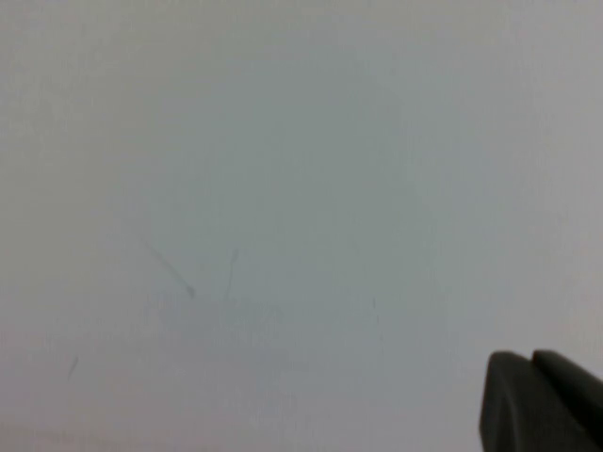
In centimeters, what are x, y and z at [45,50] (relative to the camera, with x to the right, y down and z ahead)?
(-18.5, -13.6, 42.8)

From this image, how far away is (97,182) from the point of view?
440 mm

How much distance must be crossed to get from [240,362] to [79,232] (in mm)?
162

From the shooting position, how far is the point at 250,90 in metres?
0.42

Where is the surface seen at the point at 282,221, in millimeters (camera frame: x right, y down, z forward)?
(-9, -8, 434)

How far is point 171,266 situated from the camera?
17.54 inches

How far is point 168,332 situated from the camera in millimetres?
454

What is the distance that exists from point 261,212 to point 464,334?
0.598ft

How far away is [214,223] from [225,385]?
0.429 ft

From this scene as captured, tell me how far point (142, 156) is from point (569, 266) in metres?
0.33

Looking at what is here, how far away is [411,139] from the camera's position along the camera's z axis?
42.2 cm

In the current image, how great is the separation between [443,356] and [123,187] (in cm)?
27.8

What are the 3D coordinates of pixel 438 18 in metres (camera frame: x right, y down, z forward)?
(0.104, -0.154, 0.412)

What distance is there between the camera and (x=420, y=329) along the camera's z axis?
0.44 metres

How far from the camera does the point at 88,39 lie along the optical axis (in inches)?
16.76

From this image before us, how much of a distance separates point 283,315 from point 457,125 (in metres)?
0.20

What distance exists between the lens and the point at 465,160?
1.386ft

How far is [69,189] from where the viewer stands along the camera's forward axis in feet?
1.45
